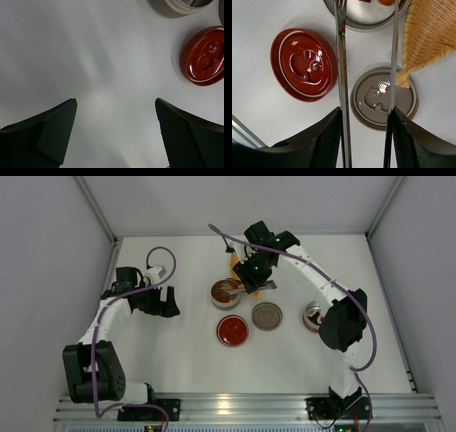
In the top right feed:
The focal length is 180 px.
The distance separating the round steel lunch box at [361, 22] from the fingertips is 16 cm.
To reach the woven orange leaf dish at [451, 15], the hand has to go right.
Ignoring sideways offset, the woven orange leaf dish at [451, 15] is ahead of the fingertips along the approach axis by 15 cm.
